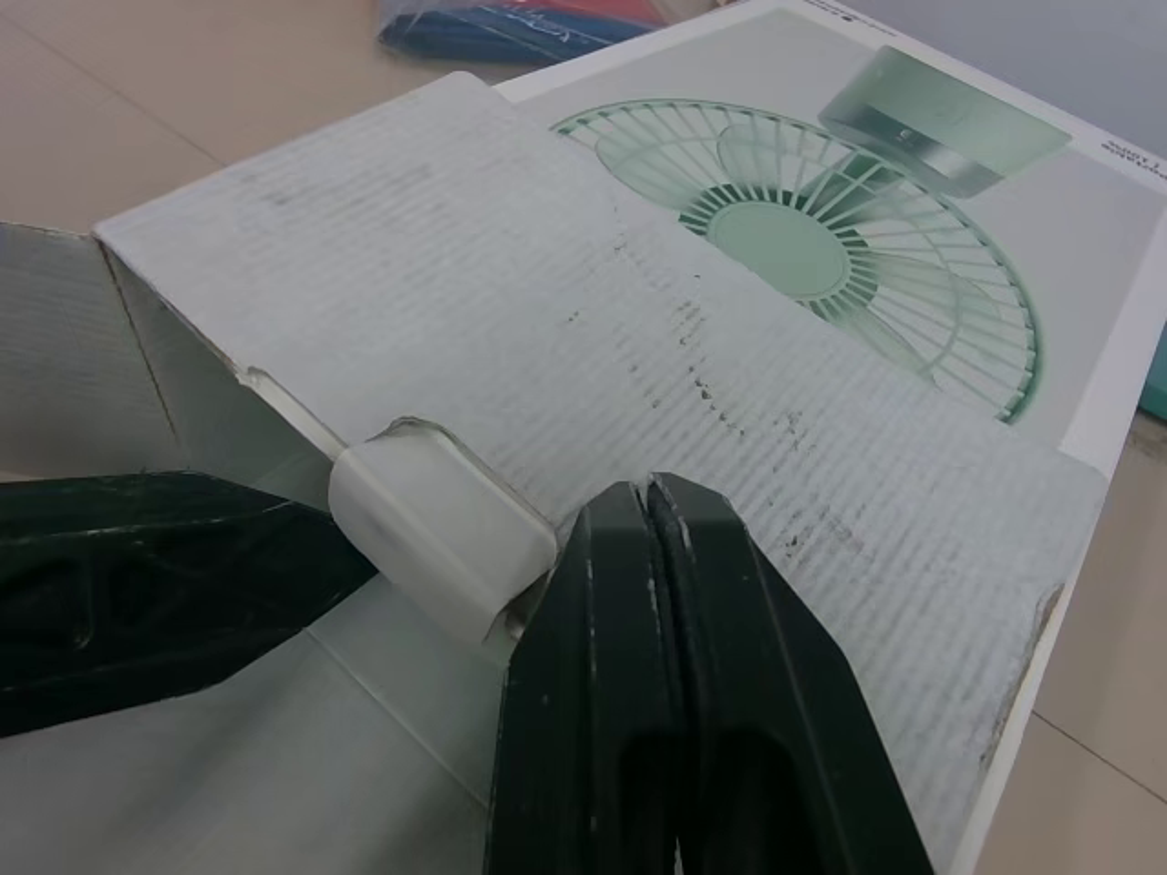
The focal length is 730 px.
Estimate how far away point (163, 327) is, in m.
0.135
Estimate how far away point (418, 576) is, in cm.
9.6
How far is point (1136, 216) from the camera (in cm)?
18.6
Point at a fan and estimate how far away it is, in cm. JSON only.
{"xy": [845, 228], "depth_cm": 15.8}
